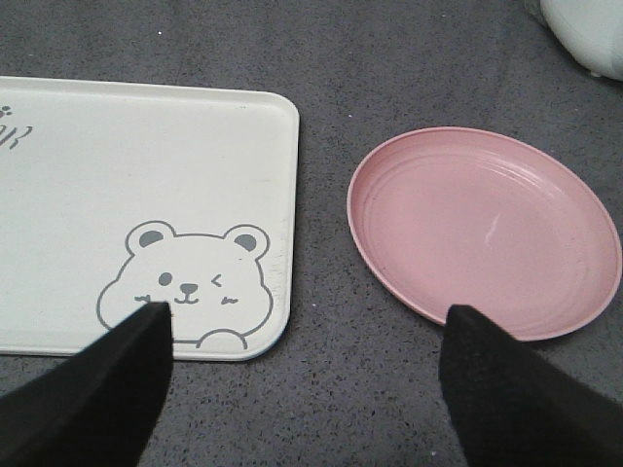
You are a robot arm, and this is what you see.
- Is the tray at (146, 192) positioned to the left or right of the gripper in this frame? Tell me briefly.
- Pretty sure it's left.
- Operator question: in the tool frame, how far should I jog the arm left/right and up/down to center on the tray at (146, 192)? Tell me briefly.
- It's 129 mm left and 48 mm down.
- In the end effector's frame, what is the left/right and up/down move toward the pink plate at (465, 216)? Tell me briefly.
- You'd move 125 mm right and 66 mm down.
